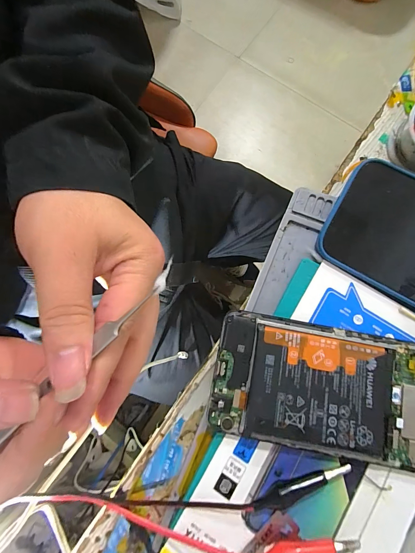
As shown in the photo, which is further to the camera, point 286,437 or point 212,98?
point 212,98

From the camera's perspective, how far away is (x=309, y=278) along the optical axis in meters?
0.193

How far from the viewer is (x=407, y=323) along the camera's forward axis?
7.17 inches

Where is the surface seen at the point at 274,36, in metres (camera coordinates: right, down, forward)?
(0.277, -0.986, 0.975)

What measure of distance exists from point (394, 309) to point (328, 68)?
47.90 inches

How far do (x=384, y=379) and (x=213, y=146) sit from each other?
1.724ft

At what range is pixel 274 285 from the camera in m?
0.201

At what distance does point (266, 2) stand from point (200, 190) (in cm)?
119.0

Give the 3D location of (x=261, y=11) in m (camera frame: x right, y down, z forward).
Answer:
(0.225, -1.111, 0.984)

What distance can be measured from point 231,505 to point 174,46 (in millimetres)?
1295

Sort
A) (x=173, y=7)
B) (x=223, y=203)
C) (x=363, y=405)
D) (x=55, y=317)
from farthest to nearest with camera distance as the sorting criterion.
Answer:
1. (x=173, y=7)
2. (x=223, y=203)
3. (x=363, y=405)
4. (x=55, y=317)

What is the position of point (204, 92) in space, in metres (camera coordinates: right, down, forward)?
(-0.010, -0.707, 0.965)

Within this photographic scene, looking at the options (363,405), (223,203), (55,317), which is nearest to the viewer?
(55,317)

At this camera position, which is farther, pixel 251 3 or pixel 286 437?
pixel 251 3

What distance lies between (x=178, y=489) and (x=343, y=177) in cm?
24.6

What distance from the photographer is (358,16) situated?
3.155ft

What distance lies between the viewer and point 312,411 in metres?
0.177

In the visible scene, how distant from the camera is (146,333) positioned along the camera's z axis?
0.191 metres

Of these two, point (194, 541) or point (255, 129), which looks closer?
point (194, 541)

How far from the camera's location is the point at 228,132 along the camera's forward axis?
96.8 cm

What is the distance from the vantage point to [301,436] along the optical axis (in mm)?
177

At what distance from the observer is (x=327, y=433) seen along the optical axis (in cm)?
17.5

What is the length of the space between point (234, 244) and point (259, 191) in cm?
10.2
